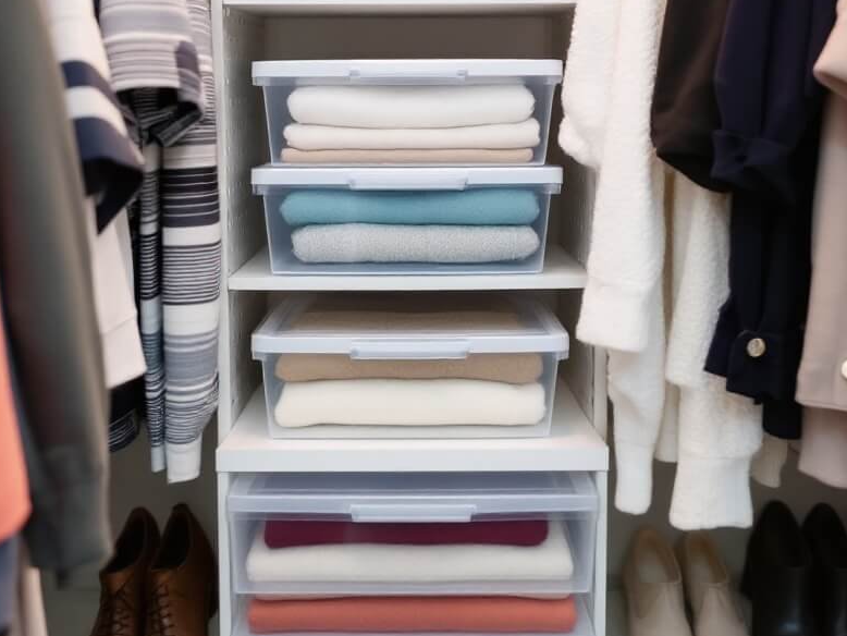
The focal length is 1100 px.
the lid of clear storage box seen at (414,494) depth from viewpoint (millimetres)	1091
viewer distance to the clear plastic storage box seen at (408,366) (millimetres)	1107
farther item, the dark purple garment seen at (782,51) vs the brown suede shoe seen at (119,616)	brown suede shoe
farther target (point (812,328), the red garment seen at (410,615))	red garment seen at (410,615)
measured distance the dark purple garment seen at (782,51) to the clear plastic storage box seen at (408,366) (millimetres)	469
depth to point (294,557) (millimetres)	1090
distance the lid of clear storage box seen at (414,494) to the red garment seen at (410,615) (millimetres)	119
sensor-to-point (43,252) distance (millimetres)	688
